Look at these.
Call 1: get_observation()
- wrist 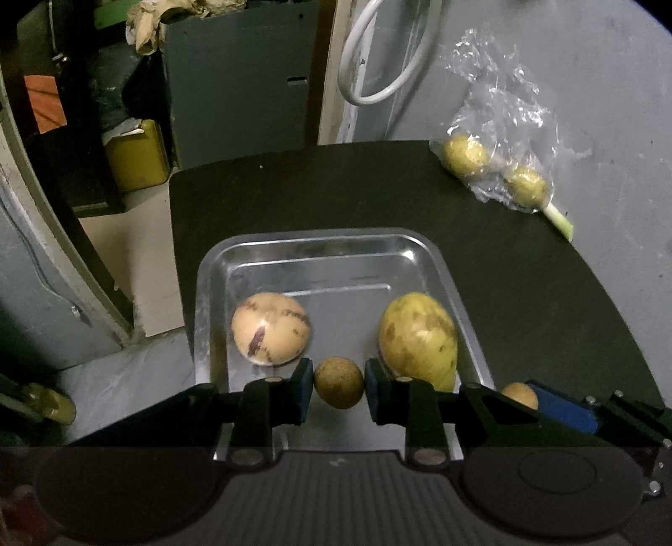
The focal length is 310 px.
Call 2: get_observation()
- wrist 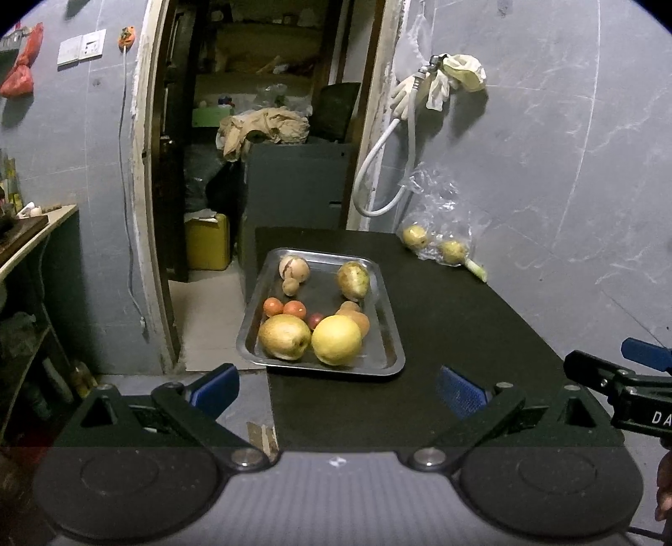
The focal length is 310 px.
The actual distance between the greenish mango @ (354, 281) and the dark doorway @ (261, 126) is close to 1314 millimetres.
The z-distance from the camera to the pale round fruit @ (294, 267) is 497 millimetres.
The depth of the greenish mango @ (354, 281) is 477 millimetres.
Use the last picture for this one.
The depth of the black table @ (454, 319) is 501 millimetres.
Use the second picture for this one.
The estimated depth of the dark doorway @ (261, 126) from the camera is 1404 millimetres.
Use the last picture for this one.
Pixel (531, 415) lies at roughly 81 millimetres from the camera.
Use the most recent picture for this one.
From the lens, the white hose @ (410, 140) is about 789 millimetres away.
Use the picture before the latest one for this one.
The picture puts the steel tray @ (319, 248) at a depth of 266 millimetres.
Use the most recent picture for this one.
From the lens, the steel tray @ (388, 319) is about 448 millimetres away.
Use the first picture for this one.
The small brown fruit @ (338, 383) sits 138 millimetres from the camera.
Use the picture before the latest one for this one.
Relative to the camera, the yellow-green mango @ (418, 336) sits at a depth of 184 millimetres.
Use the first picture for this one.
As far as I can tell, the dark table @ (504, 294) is 282 millimetres from the camera.
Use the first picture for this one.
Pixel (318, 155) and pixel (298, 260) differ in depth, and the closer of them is pixel (298, 260).
